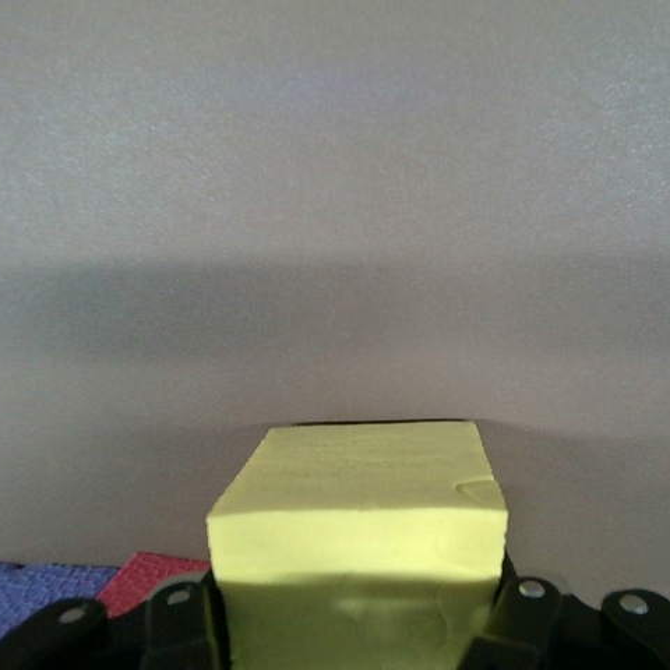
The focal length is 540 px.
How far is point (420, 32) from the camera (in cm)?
14.8
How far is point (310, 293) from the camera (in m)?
0.165
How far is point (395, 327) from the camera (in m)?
0.165
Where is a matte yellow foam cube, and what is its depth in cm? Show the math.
Location: (356, 536)
Opposite edges: (210, 545), (503, 545)
Apparent span = 503 - 210 = 293 px
Real span ~ 6.3 cm
Depth = focal length * real span / apparent span = 540 * 6.3 / 293 = 11.6 cm
